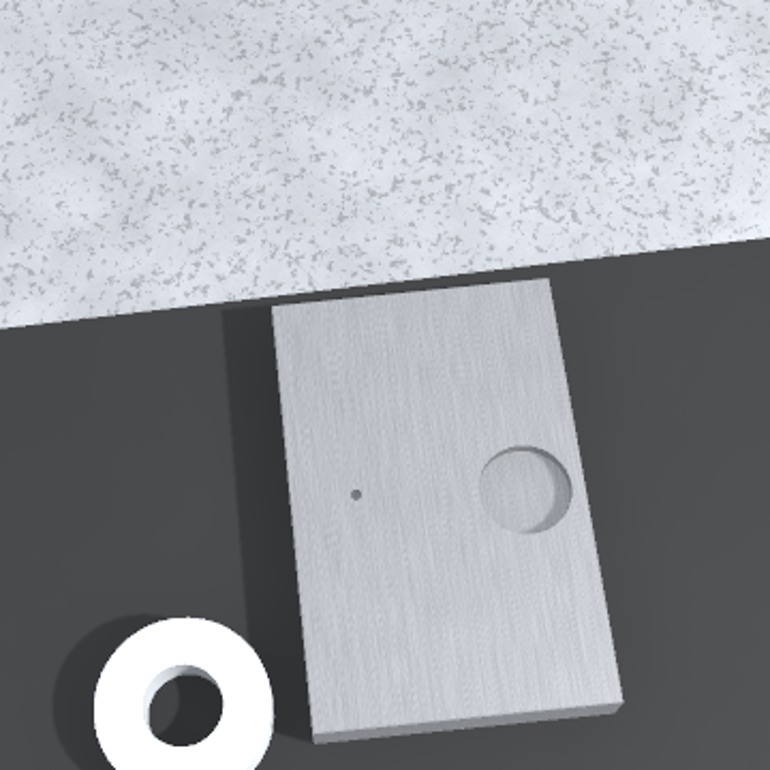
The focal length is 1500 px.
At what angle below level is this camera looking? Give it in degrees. 67
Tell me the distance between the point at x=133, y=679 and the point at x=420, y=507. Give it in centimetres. 13.3
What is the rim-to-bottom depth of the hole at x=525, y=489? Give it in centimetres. 0.6
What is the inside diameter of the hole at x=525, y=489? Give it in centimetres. 3.8
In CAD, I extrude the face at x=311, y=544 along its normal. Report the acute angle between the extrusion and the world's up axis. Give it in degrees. 0
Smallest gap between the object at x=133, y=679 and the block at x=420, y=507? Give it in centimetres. 1.5
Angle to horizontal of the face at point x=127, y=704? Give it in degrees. 0
